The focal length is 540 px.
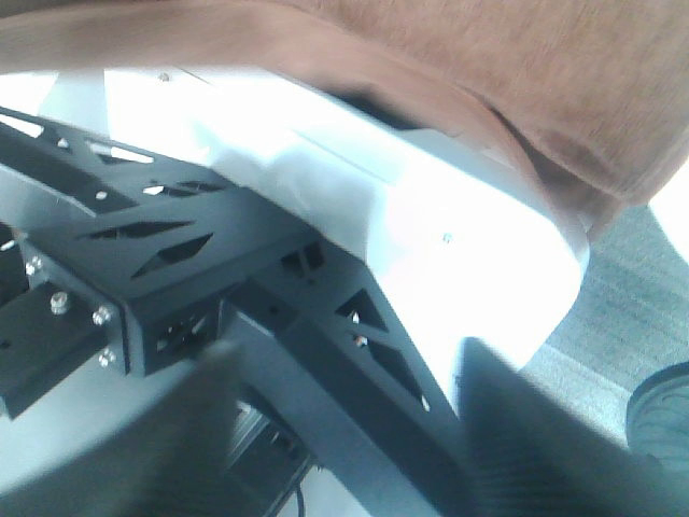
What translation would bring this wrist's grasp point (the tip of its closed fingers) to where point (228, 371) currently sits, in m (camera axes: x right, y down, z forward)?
(-0.022, -0.007, -0.021)

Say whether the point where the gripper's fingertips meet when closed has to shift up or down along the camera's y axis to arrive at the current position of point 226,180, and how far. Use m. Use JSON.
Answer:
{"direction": "up", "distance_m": 0.091}

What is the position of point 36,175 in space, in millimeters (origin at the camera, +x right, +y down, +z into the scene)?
(-249, -52, 439)

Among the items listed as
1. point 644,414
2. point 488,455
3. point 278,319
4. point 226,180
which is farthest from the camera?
point 644,414

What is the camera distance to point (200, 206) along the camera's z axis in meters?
0.453

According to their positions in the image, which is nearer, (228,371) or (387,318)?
(228,371)

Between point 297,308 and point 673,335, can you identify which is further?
point 673,335

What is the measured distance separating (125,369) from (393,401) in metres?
0.169

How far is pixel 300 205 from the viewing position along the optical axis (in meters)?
0.505

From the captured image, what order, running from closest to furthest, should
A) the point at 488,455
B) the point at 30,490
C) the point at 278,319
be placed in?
the point at 30,490 < the point at 488,455 < the point at 278,319

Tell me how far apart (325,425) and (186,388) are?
0.281 metres

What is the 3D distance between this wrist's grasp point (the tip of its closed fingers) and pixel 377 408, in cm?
23.1

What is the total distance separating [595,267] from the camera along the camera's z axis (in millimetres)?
1084

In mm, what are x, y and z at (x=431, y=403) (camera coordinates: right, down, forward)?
(57, 108, 356)

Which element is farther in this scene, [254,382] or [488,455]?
[254,382]

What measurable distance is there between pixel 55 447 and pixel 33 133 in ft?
0.900

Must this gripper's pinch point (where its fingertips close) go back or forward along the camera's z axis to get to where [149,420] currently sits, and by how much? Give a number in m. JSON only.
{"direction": "back", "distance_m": 0.038}

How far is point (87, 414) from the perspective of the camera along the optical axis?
0.398m

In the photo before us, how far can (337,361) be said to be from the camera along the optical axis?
35.9 cm

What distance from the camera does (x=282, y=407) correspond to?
39.1cm

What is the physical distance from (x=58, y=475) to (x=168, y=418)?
18 millimetres

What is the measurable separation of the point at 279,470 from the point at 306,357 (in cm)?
9.6

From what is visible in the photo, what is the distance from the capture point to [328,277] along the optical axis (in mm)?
449

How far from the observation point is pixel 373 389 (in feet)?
1.136

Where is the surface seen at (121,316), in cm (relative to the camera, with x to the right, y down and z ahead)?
(-12.7, 4.3, 30.7)

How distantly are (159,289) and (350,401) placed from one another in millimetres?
136

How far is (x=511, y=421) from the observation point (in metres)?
0.084
